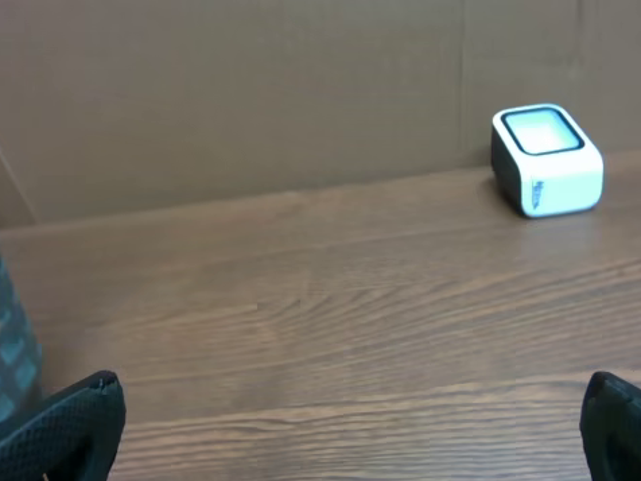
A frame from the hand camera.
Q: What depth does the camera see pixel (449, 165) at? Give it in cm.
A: 62 cm
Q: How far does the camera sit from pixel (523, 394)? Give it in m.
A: 0.28 m
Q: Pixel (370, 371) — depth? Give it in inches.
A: 13 in
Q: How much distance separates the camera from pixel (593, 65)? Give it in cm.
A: 55 cm
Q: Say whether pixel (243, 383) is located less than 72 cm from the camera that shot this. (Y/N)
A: Y
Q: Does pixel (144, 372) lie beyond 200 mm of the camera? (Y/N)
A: Y
